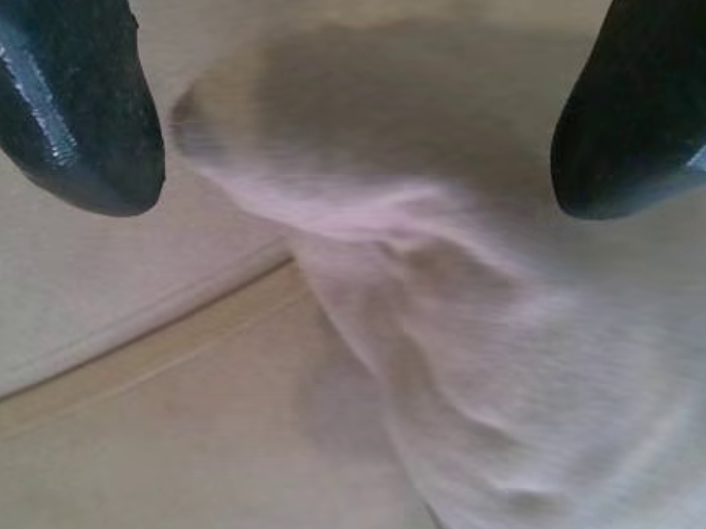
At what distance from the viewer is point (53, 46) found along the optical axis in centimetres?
6.2

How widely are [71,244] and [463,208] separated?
0.198 meters

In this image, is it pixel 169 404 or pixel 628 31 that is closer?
pixel 628 31

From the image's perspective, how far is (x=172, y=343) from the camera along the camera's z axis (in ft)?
0.890

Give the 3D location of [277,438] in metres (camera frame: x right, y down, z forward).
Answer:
(-0.033, 0.075, 0.278)

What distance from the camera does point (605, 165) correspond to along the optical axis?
9.2 centimetres

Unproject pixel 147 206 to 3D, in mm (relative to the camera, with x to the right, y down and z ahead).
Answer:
(-31, -9, 96)

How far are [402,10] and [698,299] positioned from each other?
0.072m

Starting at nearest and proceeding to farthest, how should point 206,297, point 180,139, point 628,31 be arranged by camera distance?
point 628,31 → point 180,139 → point 206,297

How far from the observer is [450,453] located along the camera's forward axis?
0.151 m

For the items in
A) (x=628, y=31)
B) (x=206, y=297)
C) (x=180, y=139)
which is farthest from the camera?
(x=206, y=297)

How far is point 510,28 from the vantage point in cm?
11.8

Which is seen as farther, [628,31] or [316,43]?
[316,43]

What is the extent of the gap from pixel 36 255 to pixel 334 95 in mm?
198

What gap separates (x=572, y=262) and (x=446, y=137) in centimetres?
2.9

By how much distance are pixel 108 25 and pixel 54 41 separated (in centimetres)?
1.2

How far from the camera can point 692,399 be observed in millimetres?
124

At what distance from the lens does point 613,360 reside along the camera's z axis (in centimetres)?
11.9

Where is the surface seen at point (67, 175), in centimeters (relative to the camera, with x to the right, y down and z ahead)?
(-3.5, -1.1, 7.6)

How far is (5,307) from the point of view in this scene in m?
0.267

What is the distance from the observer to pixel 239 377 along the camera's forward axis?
271 millimetres

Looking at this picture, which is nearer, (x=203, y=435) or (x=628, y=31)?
(x=628, y=31)

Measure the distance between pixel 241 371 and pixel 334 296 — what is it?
0.114 meters
